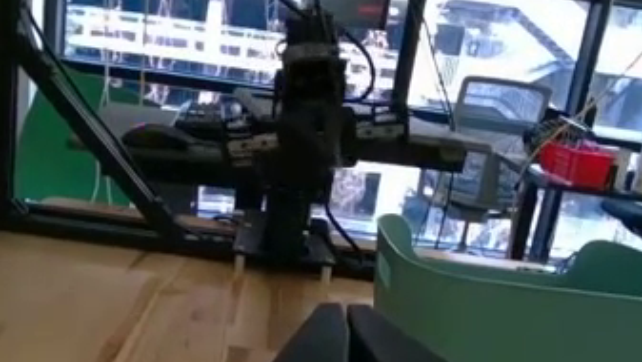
- Compute the norm of the vector from pixel (305,225) to pixel (581,75). In feet, please.
= 11.2
- Compute the norm of the vector from pixel (370,18) to pixel (568,208). In feet, please.
= 7.8
- Compute the norm of the vector from pixel (501,199) to pixel (437,96). In feet, please.
= 2.5
- Less than 9.7 ft between the lens and pixel (370,18)?
= yes
